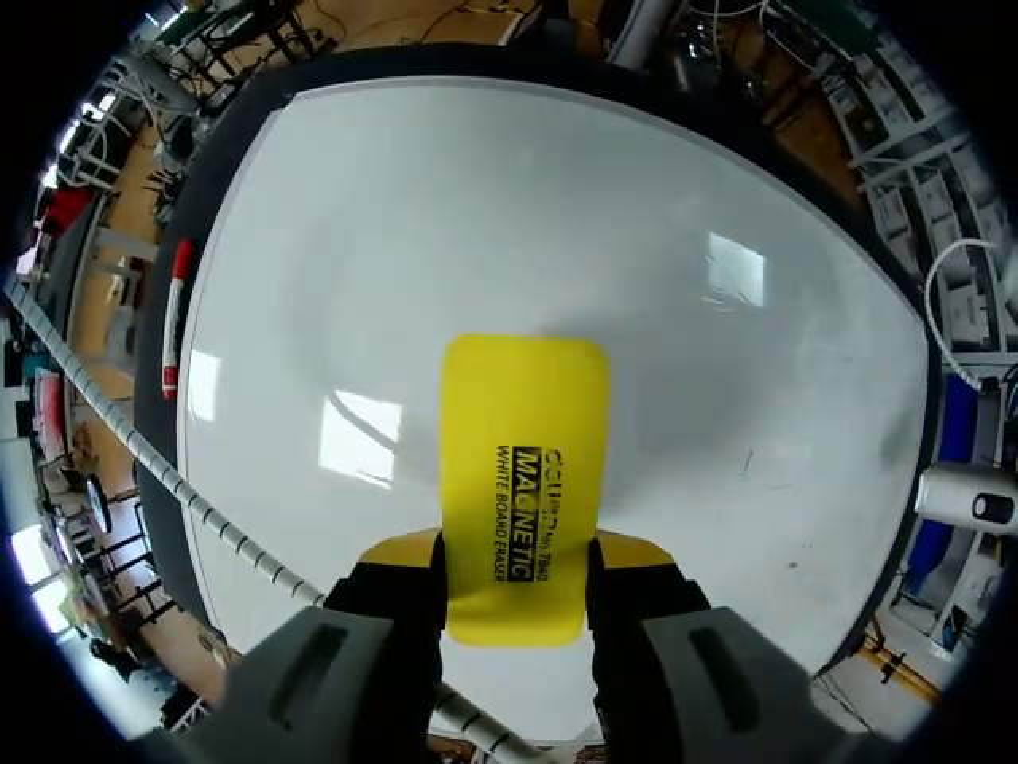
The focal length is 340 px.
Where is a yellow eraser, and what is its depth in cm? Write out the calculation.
Position in the image: (525, 398)
Edges: (441, 490), (600, 490)
Apparent size = 600 − 441 = 159 px
Real size ≈ 4.8 cm
Depth = focal length × real size / apparent size = 340 × 4.8 / 159 = 10.3 cm
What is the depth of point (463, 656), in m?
0.189
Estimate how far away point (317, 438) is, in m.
0.182
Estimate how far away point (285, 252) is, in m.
0.177
